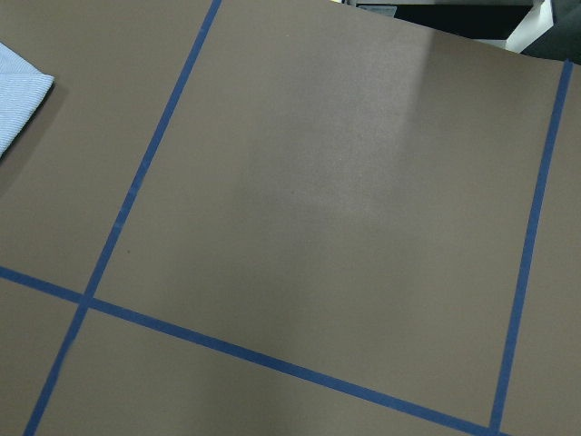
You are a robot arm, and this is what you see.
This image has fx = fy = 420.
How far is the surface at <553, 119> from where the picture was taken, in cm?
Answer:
45.5 cm or so.
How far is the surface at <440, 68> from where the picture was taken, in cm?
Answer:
46.8 cm or so.
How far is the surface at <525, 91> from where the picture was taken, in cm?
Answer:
46.2 cm or so.
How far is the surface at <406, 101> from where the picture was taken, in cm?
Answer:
45.8 cm or so.
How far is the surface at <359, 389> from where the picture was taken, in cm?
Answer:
38.9 cm or so.
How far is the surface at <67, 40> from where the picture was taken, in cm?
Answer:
47.2 cm or so.
